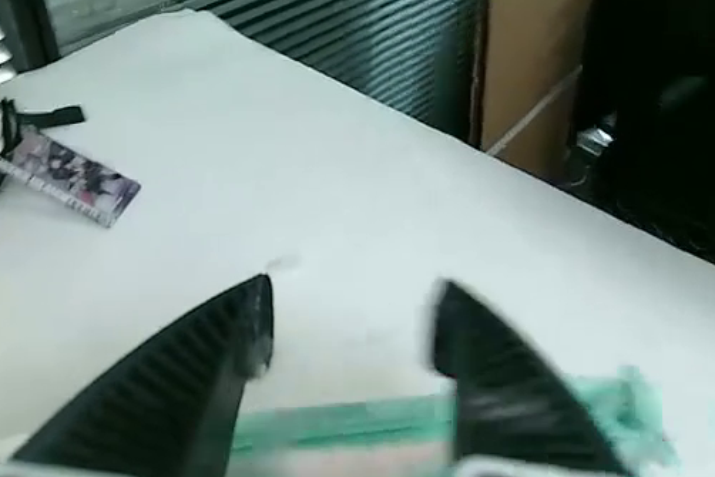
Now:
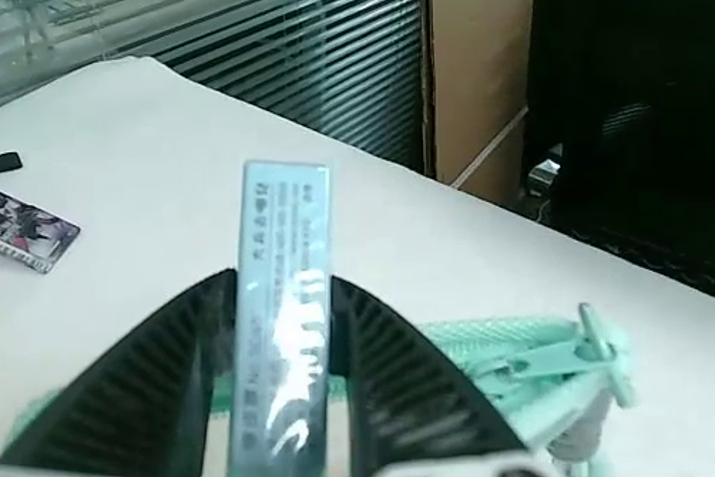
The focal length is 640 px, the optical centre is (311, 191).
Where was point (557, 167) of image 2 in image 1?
[609, 139]
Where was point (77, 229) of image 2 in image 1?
[138, 186]
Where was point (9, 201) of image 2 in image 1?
[75, 157]
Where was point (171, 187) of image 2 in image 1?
[227, 149]
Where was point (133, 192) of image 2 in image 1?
[190, 152]
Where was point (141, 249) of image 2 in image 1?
[198, 210]
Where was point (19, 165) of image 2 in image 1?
[82, 119]
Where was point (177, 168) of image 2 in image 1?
[233, 130]
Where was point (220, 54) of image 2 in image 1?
[275, 7]
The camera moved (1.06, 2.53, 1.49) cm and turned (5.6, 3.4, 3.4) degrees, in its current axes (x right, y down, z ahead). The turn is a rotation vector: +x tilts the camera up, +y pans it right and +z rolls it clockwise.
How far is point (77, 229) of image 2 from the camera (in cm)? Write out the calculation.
Match in image 1: (138, 186)
Lens distortion: small
Corrected for the turn = (138, 186) rotated by (-5.6, -3.4, -3.4) degrees = (97, 261)
Disparity in y = 261 − 229 = 32 px
Pixels from centre = 261 − 191 = 70 px
Depth = (focal length × move down − pixels from centre × move ahead) / disparity = (640 × 2.53 − 70 × 1.49) / 32 = (1619.2 − 104.3) / 32 = 1514.9 / 32 = 47.3 cm
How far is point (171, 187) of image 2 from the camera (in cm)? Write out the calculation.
Match in image 1: (227, 149)
Lens distortion: small
Corrected for the turn = (227, 149) rotated by (-5.6, -3.4, -3.4) degrees = (188, 218)
Disparity in y = 218 − 187 = 31 px
Pixels from centre = 218 − 191 = 27 px
Depth = (focal length × move down − pixels from centre × move ahead) / disparity = (640 × 2.53 − 27 × 1.49) / 31 = (1619.2 − 40.23) / 31 = 1578.97 / 31 = 50.9 cm
